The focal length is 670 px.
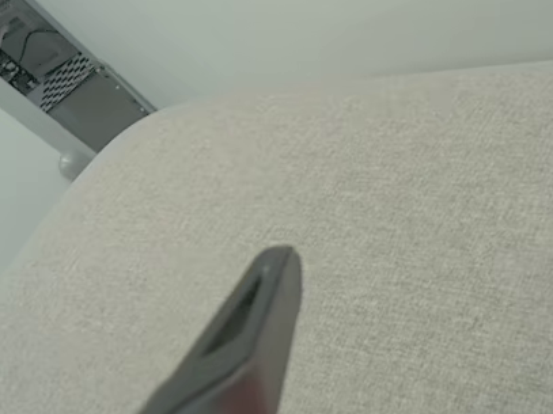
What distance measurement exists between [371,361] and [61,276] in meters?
0.294

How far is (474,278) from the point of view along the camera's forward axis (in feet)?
0.893

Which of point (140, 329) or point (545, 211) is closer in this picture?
point (545, 211)

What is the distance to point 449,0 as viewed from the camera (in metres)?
0.697

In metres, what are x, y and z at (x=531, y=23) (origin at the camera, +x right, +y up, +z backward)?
(0.265, 0.193, -0.665)

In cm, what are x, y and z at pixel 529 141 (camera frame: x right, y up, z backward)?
(12.1, 3.2, -30.8)

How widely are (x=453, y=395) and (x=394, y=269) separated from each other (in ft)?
0.240

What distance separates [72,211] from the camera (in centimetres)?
57.1

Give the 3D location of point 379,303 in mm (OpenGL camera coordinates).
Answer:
(46, -43, -296)

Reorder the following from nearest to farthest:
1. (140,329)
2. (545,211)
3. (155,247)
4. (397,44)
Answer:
(545,211) → (140,329) → (155,247) → (397,44)

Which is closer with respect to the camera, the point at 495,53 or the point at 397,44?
the point at 495,53

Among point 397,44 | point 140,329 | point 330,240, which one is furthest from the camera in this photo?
point 397,44

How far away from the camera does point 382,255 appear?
12.34 inches

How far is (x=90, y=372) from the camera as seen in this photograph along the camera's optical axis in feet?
1.319

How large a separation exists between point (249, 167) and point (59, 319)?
158 mm

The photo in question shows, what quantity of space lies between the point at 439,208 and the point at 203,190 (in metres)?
0.191

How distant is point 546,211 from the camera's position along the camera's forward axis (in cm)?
27.1

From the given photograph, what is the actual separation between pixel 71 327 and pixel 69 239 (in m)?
0.106

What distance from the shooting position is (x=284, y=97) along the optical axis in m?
0.495

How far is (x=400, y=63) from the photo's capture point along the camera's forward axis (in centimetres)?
81.6

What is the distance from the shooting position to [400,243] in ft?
1.022

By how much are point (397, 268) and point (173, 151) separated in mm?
272

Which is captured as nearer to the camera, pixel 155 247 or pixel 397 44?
pixel 155 247
